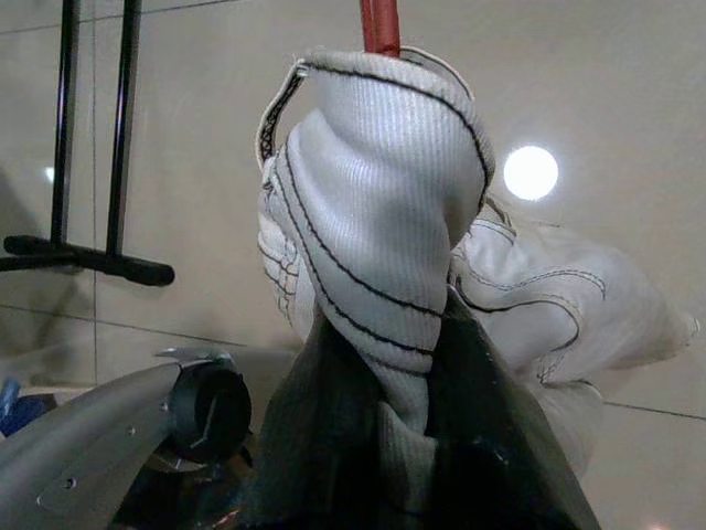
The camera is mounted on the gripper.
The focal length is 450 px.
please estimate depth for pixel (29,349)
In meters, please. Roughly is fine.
Its depth is about 1.00 meters.

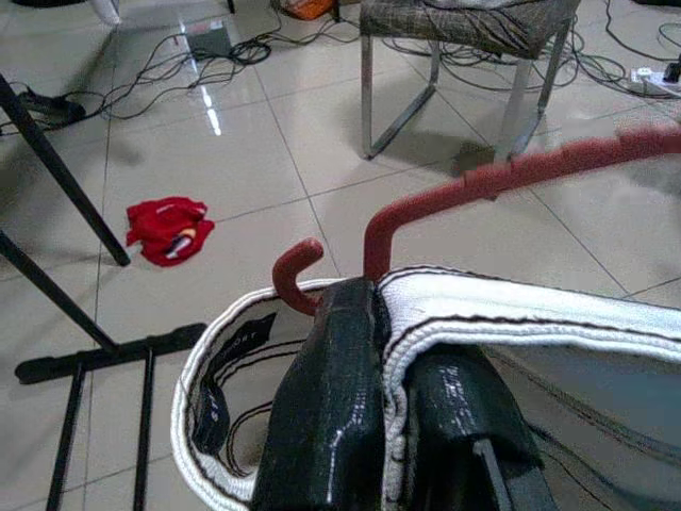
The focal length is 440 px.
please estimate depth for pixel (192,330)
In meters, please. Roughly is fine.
Its depth is about 0.90 meters.

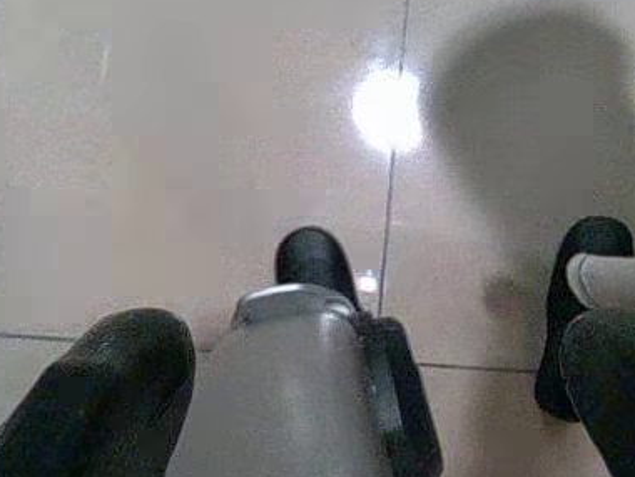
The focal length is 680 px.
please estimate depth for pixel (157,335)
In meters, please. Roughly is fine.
Its depth is about 0.09 meters.

